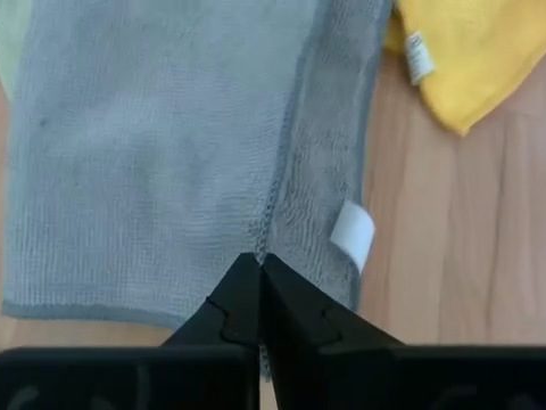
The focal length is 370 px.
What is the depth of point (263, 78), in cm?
16.0
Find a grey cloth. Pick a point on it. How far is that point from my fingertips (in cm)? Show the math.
Where the fingertips would meet: at (259, 272), depth: about 11.0 cm
Grey cloth: at (190, 108), depth: about 15.8 cm
Forward = object depth - fingertip depth = 15.8 - 11.0 = 4.8 cm
Right of the fingertips: about -2.5 cm
Down from the fingertips: about -6.2 cm
Straight-line distance = sqrt(forward^2 + right^2 + down^2) = sqrt(4.8^2 + (-2.5)^2 + (-6.2)^2) = 8.2 cm
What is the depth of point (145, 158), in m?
0.151
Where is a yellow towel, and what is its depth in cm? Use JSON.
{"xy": [488, 38], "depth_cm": 18.4}
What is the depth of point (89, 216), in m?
0.145
